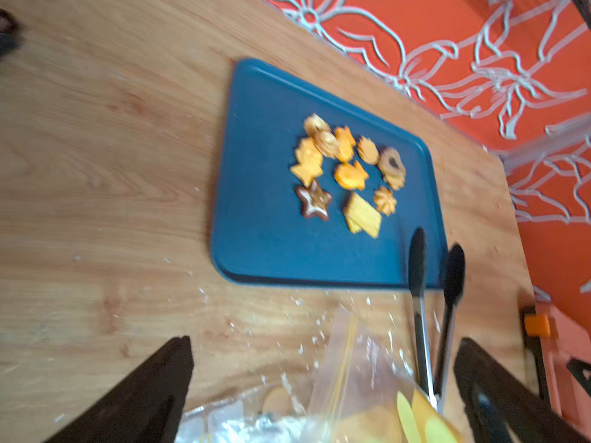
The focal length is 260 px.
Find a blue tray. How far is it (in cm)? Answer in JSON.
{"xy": [271, 247], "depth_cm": 28.3}
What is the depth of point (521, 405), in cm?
6.6
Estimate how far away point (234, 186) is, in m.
0.280
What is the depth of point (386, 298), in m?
0.360
